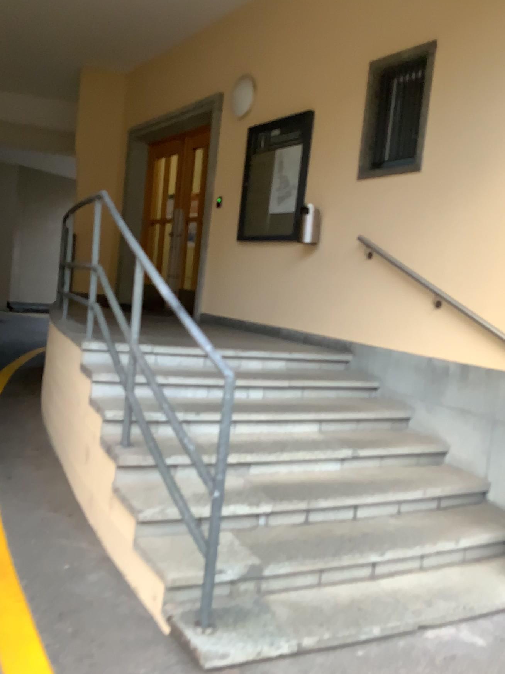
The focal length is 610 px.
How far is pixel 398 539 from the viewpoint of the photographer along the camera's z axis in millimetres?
3105

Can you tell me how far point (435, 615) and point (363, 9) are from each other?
4.27 m

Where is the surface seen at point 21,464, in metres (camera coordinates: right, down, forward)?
(-1.54, 0.85, 4.11)

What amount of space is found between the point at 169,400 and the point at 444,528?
1.66m

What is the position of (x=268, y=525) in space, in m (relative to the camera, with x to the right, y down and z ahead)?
(0.07, 0.89, 2.94)

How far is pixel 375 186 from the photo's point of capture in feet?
15.0

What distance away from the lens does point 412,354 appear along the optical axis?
4246 mm

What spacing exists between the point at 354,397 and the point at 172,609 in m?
2.24

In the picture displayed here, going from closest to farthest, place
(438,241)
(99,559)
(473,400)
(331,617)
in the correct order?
1. (331,617)
2. (99,559)
3. (473,400)
4. (438,241)

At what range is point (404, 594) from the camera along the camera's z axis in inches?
109

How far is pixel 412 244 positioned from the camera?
427 centimetres

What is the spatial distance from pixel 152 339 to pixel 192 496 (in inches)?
81.2

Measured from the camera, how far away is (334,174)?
194 inches

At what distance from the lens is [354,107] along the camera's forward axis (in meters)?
4.78

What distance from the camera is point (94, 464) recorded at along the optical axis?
10.4 ft

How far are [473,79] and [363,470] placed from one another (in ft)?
8.39

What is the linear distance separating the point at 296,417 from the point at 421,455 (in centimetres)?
82

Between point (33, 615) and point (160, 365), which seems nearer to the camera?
point (33, 615)

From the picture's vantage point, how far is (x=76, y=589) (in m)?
2.68

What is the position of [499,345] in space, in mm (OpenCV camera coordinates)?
(1472, 50, 3651)

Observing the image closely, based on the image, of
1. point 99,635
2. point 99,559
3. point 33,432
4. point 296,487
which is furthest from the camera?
point 33,432

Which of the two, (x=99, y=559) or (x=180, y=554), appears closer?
(x=180, y=554)

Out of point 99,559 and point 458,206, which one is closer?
point 99,559
